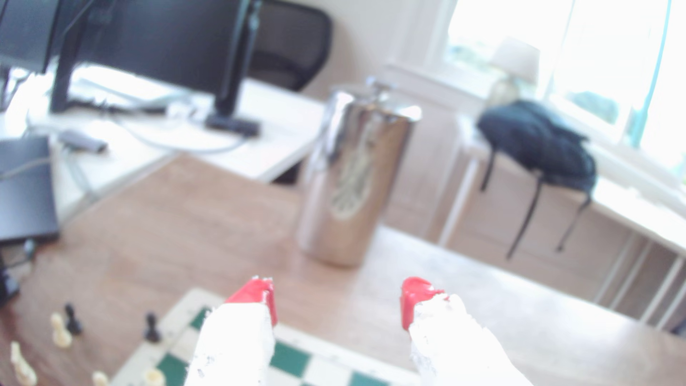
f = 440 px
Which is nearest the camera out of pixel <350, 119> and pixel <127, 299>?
pixel <127, 299>
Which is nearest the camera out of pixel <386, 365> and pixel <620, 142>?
pixel <386, 365>
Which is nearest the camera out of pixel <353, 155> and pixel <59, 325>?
pixel <59, 325>
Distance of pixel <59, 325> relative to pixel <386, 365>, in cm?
28.7
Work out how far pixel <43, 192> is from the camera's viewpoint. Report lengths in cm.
36.7
